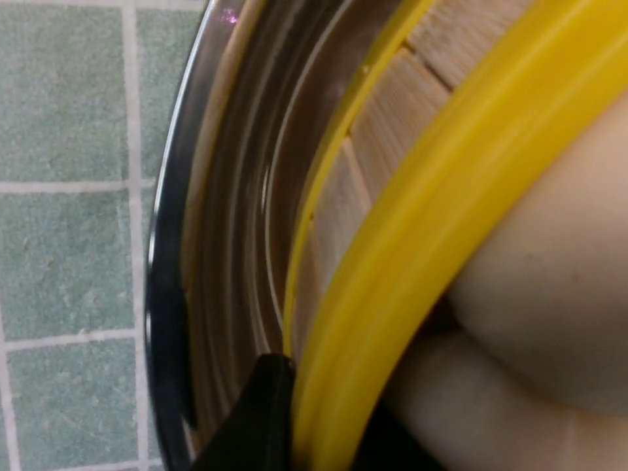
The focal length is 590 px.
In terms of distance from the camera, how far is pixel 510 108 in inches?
2.53

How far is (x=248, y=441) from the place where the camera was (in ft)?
0.274

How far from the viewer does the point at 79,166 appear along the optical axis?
6.65 inches

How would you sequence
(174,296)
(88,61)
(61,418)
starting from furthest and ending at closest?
(61,418) → (88,61) → (174,296)

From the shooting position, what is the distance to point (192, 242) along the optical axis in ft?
0.370

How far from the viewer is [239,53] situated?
0.355 feet

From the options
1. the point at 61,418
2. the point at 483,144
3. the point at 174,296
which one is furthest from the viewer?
the point at 61,418

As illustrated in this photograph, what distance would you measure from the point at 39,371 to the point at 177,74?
0.332 ft

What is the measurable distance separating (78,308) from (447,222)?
0.145 meters

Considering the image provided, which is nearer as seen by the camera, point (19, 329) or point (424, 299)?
point (424, 299)

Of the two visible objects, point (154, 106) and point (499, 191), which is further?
point (154, 106)

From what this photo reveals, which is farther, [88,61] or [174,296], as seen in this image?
[88,61]

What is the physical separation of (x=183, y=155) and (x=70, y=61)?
7.7 centimetres

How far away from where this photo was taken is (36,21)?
15.7 cm

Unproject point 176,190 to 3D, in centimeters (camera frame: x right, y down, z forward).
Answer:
(-2.5, -0.8, 10.9)

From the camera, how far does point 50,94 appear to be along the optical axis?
0.531 ft

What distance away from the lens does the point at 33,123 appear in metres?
0.162

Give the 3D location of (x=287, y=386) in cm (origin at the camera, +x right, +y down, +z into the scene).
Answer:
(-0.4, 2.5, 9.9)

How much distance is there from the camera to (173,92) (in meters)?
0.174

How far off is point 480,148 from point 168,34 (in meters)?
0.129

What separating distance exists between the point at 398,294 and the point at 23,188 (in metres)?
0.134

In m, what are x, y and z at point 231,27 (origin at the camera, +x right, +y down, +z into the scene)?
(-0.015, -0.037, 0.106)

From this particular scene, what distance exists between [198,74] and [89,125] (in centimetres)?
7.5
